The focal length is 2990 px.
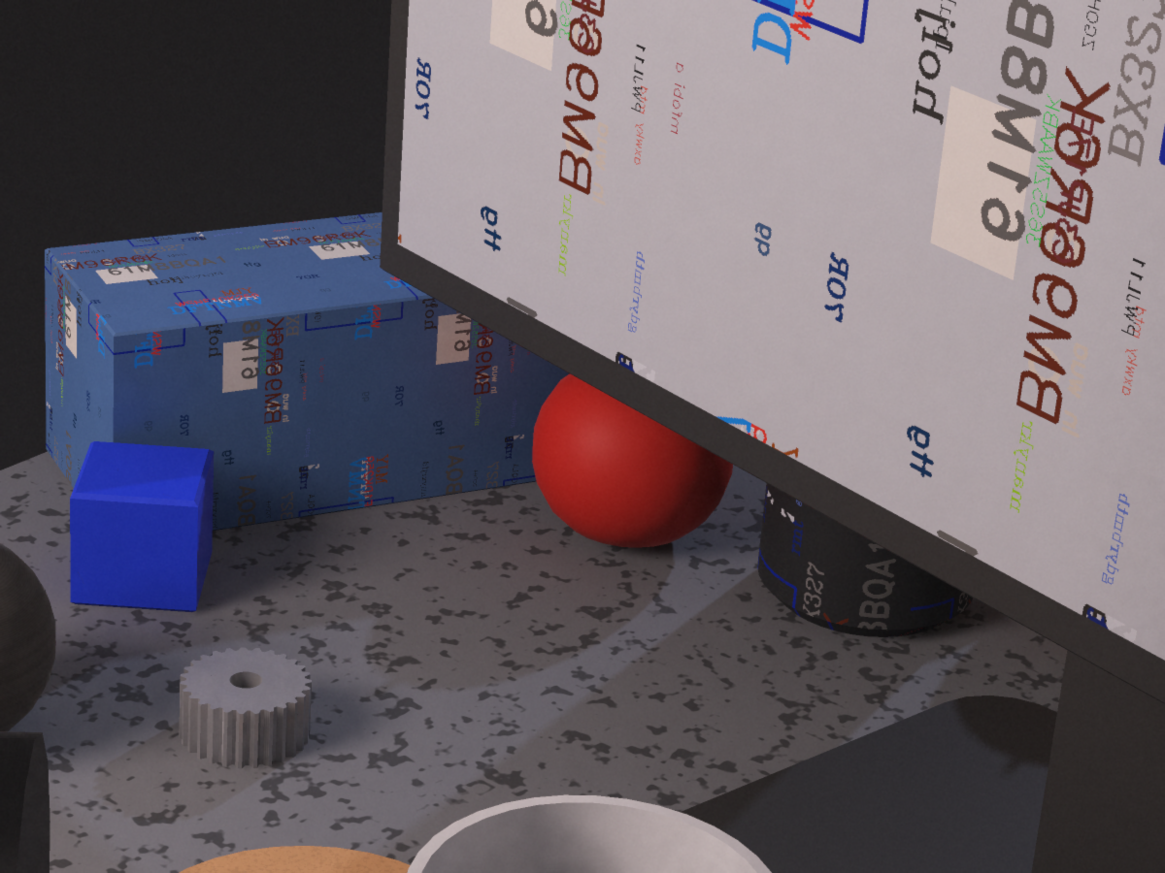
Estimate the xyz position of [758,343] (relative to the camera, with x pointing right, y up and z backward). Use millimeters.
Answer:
(47, 24, -790)

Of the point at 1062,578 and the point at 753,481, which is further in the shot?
the point at 753,481

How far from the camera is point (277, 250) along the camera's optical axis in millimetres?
968

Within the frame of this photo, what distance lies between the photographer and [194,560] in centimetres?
88.8

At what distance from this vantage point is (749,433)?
2.627 ft

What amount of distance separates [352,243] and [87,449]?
11.1 centimetres

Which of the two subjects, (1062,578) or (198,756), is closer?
(1062,578)

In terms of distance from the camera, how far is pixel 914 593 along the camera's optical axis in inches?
35.50

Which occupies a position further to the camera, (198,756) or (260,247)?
(260,247)

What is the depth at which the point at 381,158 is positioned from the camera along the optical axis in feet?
11.494

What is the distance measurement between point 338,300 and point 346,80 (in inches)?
112.15

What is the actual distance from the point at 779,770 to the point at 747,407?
11.0 centimetres

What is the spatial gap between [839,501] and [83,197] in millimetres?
2637

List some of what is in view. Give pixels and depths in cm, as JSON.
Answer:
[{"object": "gear", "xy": [245, 707], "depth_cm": 81.7}]

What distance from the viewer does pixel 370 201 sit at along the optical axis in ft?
11.082

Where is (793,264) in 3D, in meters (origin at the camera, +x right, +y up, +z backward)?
(0.054, 0.044, -0.772)

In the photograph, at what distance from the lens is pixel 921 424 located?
74.9 centimetres

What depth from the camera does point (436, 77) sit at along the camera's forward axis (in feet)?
2.857
